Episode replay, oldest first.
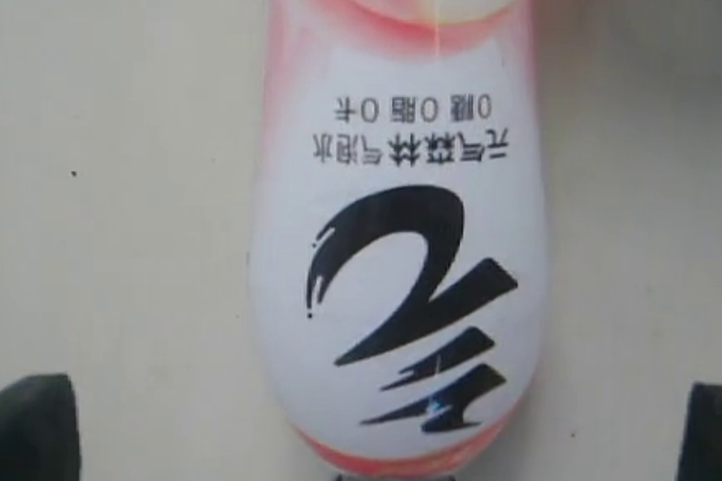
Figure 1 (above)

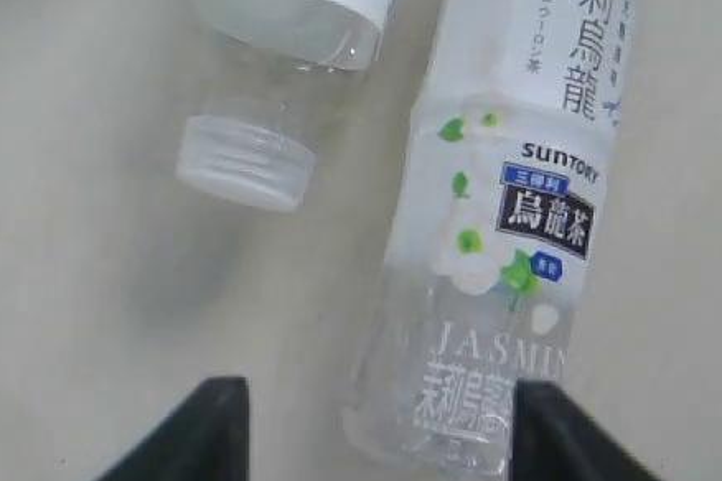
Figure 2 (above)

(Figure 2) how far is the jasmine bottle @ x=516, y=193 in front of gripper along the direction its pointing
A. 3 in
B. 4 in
B

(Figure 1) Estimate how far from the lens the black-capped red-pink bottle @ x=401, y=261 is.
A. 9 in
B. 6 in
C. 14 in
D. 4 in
B

